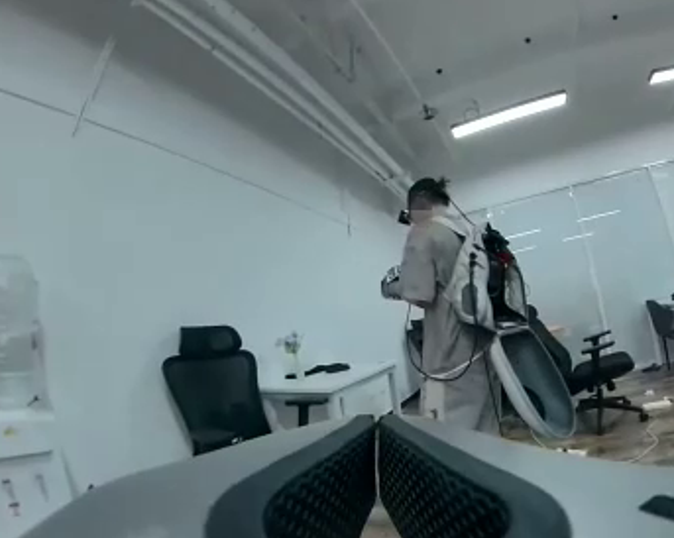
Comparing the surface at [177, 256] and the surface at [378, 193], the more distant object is the surface at [378, 193].
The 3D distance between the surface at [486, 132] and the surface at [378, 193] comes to 1.81m.
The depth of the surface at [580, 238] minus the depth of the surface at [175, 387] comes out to 1.68m.
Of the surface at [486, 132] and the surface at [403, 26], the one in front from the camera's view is the surface at [403, 26].
